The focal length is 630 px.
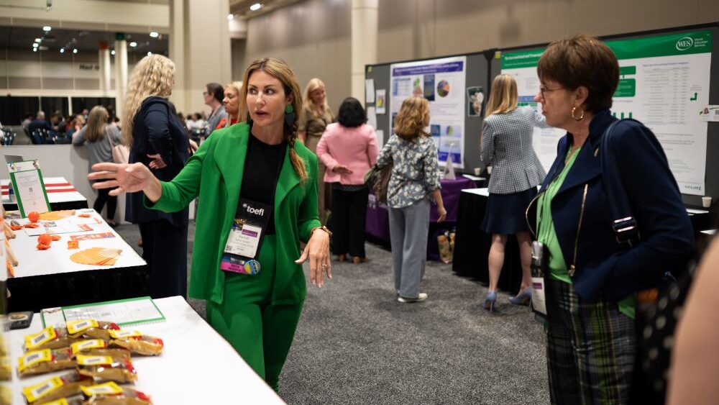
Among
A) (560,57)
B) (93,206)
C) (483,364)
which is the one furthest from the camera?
(93,206)

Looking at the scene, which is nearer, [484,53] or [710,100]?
[710,100]

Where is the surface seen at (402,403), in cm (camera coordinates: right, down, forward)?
(19, 90, 283)

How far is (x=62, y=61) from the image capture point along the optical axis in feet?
85.1

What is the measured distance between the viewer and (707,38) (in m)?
3.67

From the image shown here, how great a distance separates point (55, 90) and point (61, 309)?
1062 inches

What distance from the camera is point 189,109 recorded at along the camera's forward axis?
10.7 m

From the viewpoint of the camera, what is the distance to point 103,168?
1688 mm

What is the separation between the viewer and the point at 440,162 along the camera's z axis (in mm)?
5965

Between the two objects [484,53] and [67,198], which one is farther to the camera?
[484,53]

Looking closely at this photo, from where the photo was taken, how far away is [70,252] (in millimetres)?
2453

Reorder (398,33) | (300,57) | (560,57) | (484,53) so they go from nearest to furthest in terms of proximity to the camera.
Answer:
(560,57)
(484,53)
(398,33)
(300,57)

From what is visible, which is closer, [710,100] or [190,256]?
[710,100]

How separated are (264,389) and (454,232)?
4415 millimetres

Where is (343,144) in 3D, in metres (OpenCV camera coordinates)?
(-0.13, -0.48, 5.29)

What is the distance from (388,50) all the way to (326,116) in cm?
534

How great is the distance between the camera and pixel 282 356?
204 centimetres

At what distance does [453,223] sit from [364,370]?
8.75 ft

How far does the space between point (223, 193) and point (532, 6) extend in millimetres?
6508

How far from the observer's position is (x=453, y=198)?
543 cm

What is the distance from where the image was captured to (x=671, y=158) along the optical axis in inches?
154

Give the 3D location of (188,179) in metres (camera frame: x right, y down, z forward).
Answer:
(-0.53, -0.07, 1.96)

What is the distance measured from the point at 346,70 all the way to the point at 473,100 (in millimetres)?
7619
